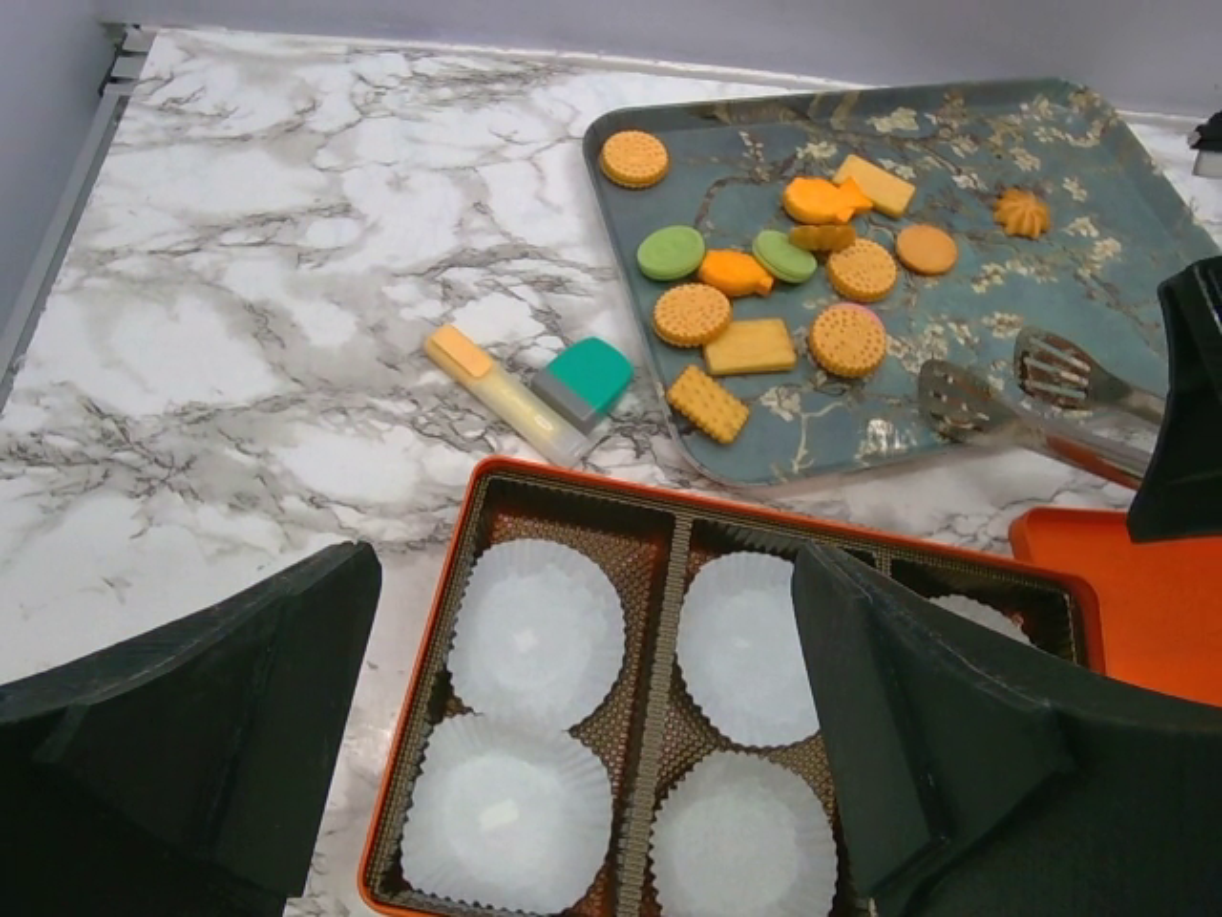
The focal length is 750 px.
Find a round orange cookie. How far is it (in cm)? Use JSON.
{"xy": [846, 333], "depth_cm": 46.7}
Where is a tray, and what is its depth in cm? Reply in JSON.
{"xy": [969, 142], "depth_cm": 59.0}
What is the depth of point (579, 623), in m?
0.380
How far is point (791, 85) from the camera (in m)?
0.606
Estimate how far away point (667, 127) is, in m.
0.555
